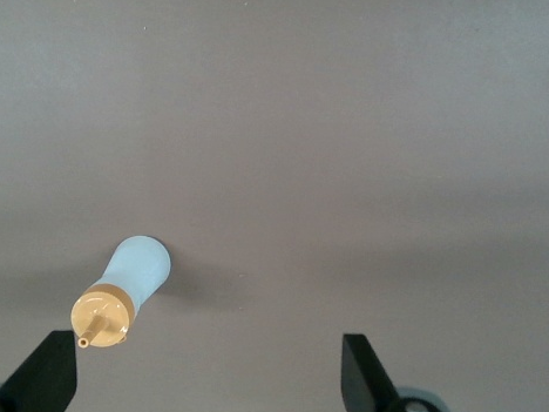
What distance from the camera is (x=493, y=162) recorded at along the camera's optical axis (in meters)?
0.545

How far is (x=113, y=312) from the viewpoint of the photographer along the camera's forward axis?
0.397m

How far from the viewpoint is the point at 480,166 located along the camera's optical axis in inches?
21.46

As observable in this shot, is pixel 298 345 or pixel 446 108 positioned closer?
pixel 446 108

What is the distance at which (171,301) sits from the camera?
1.851 ft

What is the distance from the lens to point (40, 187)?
0.528 m

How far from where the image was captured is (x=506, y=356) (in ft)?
1.960

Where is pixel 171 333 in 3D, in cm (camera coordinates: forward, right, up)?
(57.3, -13.0, -16.1)

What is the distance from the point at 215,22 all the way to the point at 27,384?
1.503 feet

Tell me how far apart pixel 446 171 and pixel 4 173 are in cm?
52.7

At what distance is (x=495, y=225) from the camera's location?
56.1cm

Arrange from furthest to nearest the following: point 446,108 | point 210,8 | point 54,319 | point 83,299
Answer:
point 54,319
point 446,108
point 210,8
point 83,299

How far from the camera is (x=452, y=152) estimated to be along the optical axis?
54.0 centimetres

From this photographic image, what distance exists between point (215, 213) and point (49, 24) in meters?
0.290

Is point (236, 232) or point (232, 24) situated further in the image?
point (236, 232)

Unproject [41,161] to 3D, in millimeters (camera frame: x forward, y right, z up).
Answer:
(521, -279, 53)

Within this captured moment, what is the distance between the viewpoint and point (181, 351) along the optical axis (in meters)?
0.579

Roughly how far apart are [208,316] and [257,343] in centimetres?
7.1

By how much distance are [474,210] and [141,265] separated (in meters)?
0.390

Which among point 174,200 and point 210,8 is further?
point 174,200

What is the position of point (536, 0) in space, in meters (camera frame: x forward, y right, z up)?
(0.509, 0.291, 0.229)

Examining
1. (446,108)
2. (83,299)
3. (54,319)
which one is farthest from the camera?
(54,319)

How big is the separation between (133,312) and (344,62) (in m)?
0.348
